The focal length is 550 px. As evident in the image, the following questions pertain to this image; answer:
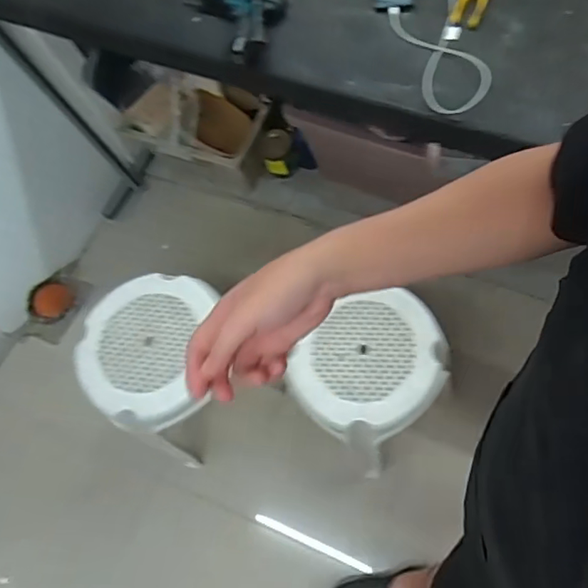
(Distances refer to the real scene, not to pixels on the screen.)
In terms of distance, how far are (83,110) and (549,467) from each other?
1.625 meters

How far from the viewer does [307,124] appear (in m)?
1.383

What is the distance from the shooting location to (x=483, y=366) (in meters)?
1.464

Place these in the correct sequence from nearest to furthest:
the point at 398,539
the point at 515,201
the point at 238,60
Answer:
the point at 515,201 → the point at 238,60 → the point at 398,539

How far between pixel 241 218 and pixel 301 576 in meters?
1.008

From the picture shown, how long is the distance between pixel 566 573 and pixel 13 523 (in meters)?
1.782

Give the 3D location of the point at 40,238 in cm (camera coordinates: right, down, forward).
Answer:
(-73.0, -17.4, 174.1)

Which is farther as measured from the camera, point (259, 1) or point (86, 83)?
point (86, 83)

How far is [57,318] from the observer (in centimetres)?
187.3

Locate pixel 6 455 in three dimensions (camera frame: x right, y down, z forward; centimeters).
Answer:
(-79.6, 44.6, 175.2)

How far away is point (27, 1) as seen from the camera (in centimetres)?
121.8

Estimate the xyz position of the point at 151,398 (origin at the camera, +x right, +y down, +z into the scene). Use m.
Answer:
(-0.279, 0.208, 1.203)

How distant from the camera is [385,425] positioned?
1.091m

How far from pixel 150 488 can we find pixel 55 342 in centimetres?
52.0

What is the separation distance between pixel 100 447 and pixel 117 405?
604 mm

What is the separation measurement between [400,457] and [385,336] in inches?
19.37

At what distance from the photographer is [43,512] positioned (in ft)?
5.731

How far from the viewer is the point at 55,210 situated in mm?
1738

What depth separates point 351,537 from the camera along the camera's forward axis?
141.7 cm

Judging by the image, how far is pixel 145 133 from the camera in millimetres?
1677

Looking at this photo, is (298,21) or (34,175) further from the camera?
(34,175)

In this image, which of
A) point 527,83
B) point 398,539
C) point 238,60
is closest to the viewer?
point 527,83

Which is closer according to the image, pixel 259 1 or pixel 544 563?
pixel 544 563
